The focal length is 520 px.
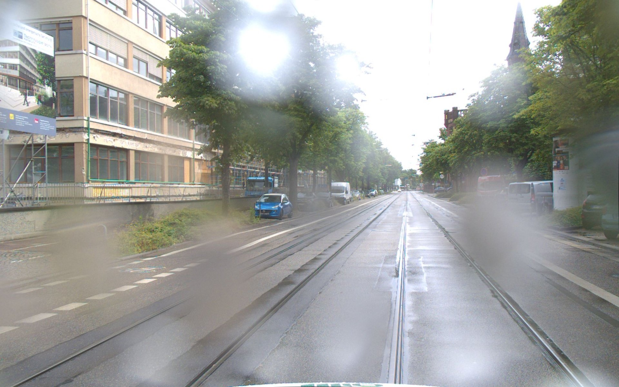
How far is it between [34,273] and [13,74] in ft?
29.7

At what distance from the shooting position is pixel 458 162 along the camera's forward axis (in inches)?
2625

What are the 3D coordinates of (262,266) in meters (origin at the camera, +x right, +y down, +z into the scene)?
(-1.04, 1.47, 10.53)

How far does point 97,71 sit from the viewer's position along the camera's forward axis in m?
36.1

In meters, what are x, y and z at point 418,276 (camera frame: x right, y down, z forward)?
(1.83, 1.45, 9.16)

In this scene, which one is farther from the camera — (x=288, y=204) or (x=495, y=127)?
(x=495, y=127)

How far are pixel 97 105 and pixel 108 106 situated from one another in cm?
824

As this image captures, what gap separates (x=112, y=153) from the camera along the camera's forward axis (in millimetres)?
41053

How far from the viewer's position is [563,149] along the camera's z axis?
25.9 meters

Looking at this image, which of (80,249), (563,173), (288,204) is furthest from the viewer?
(288,204)

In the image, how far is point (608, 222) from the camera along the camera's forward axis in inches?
613

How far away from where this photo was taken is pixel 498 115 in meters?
44.0

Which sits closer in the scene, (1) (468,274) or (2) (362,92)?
(1) (468,274)

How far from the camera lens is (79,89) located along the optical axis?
34.8m

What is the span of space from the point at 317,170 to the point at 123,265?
35.6 m

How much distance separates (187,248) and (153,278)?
5.73m

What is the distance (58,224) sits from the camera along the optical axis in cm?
1825

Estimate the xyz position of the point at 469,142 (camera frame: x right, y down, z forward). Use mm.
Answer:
(20388, -5985, 68441)

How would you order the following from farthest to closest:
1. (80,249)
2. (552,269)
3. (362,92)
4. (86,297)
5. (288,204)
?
1. (362,92)
2. (288,204)
3. (80,249)
4. (552,269)
5. (86,297)

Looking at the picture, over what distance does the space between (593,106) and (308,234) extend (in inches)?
510

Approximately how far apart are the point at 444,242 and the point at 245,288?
817 centimetres

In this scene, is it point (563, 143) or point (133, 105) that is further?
point (133, 105)

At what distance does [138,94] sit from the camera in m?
41.6
